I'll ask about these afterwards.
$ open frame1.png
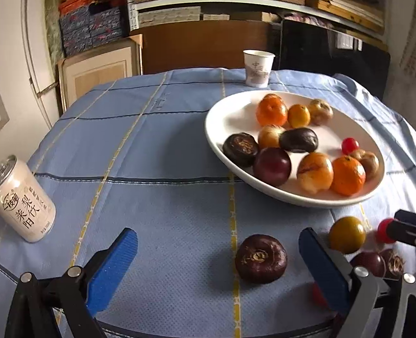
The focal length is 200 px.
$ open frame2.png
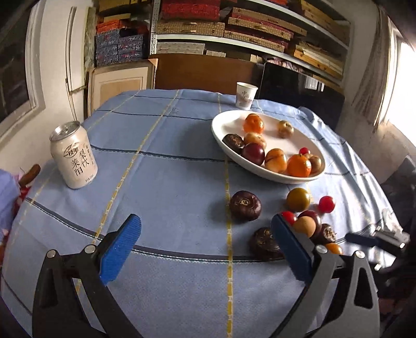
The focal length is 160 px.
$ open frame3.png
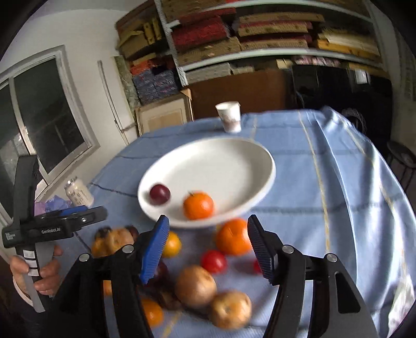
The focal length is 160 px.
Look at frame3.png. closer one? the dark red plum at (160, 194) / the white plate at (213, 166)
the dark red plum

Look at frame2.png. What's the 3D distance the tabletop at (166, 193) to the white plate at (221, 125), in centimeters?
20.0 cm

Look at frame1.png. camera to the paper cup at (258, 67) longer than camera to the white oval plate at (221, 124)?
yes

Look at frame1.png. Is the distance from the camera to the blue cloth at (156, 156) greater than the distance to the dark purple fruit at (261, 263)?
yes

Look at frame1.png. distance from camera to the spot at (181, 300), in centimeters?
13.1 cm

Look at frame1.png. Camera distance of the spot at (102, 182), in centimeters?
22.6 cm

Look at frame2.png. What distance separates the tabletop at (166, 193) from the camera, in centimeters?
21.5 cm

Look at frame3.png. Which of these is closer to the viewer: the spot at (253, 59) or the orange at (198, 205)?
the orange at (198, 205)

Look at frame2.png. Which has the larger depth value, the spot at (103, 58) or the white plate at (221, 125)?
the spot at (103, 58)

